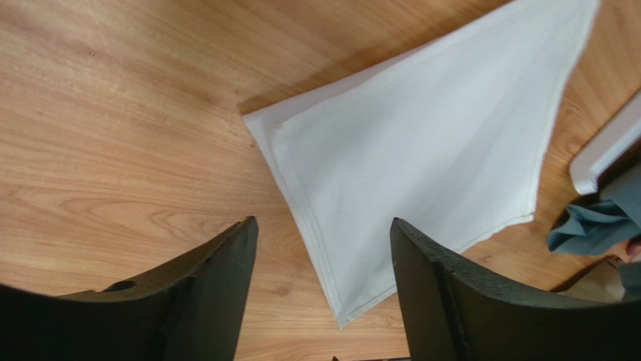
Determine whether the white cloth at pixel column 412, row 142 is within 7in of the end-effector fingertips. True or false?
True.
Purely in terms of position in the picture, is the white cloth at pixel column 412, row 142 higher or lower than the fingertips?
Higher.
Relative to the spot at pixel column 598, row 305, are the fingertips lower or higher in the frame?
Higher.
